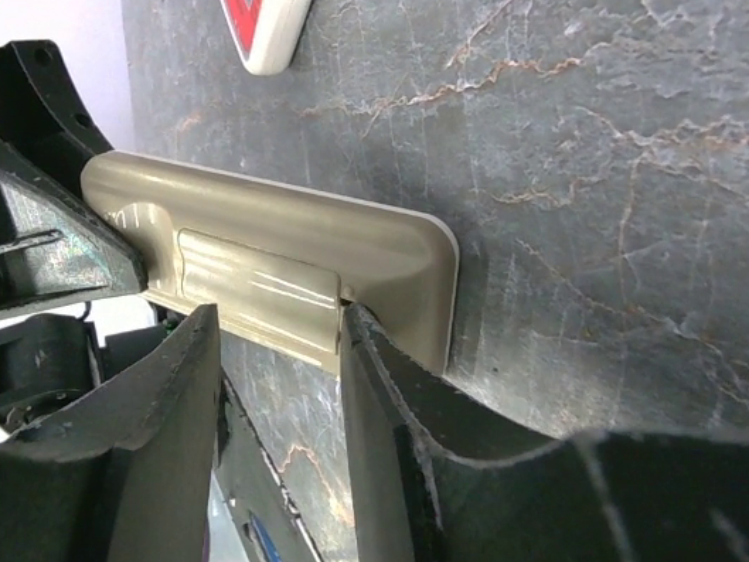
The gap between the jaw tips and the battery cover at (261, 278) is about 2.0 centimetres.
